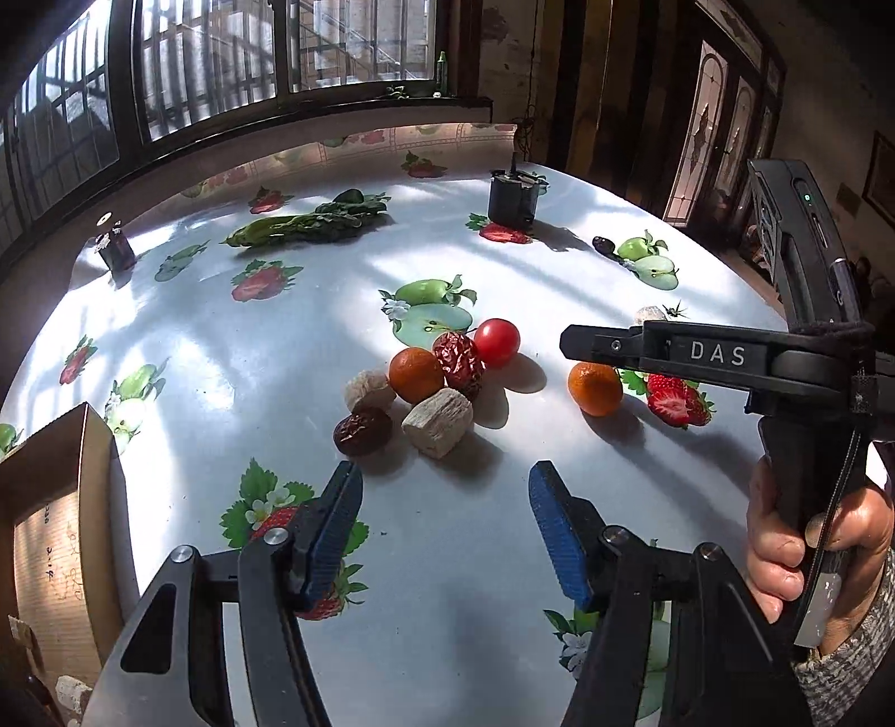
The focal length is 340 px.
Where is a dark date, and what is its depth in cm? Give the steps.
Pixel: (362, 431)
Edges: (340, 451), (387, 414)
Apparent span = √((387 − 340)² + (451 − 414)²) = 60 px
Physical span ≈ 3.2 cm
Depth = focal length × physical span ÷ apparent span = 340 × 3.2 ÷ 60 = 18.1 cm
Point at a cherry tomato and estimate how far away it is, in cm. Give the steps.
Pixel: (496, 341)
Edges: (485, 321), (509, 361)
Apparent span = √((509 − 485)² + (361 − 321)²) = 47 px
Physical span ≈ 3.0 cm
Depth = focal length × physical span ÷ apparent span = 340 × 3.0 ÷ 47 = 21.7 cm
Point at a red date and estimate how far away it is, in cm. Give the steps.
Pixel: (459, 359)
Edges: (446, 333), (475, 397)
Apparent span = √((475 − 446)² + (397 − 333)²) = 70 px
Physical span ≈ 4.3 cm
Depth = focal length × physical span ÷ apparent span = 340 × 4.3 ÷ 70 = 20.9 cm
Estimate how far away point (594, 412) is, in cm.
19.0
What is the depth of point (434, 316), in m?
0.260
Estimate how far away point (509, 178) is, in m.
0.359
